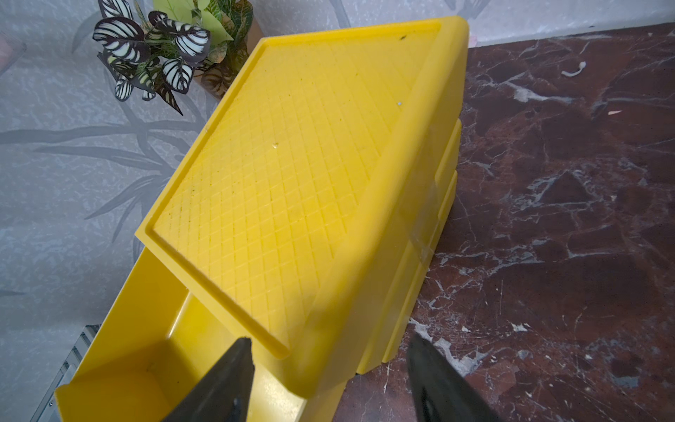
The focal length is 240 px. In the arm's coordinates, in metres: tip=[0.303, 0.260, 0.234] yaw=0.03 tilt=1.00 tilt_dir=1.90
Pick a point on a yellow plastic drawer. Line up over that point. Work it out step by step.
Yellow plastic drawer: at (303, 192)
Spot straight below the gripper: (340, 347)
Gap right in the picture: about -0.020 m
Gap up in the picture: about 0.076 m
Picture right, in the arm's axes = (cos(yaw), sin(yaw)) = (cos(0.03), sin(0.03)) = (1.000, 0.030)
Picture up, in the arm's axes = (-sin(yaw), cos(yaw)) = (-0.030, 1.000)
Move = gap right * picture right + gap up * picture up = -0.020 * (1.000, 0.030) + 0.076 * (-0.030, 1.000) = (-0.022, 0.075) m
New position = tip + move = (0.303, 0.260) + (-0.022, 0.075) = (0.281, 0.335) m
Distance to move = sqrt((-0.022)^2 + 0.075^2) = 0.078 m
Lined up before moving (within 0.02 m)? 0.078 >= 0.02, so no
